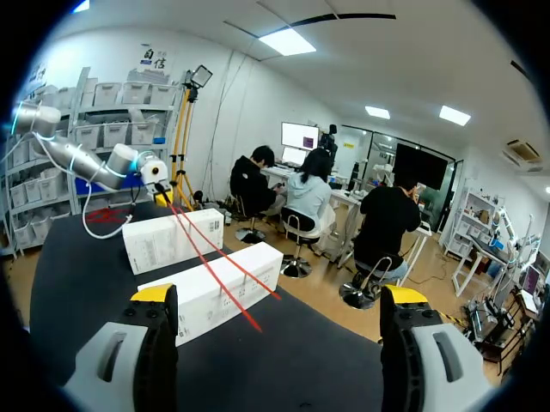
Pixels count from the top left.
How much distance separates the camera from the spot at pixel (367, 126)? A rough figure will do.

Approximately 17 ft.

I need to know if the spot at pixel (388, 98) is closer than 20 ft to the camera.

Yes.

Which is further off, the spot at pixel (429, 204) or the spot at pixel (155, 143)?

My answer is the spot at pixel (429, 204).

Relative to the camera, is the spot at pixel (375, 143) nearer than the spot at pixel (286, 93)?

No.

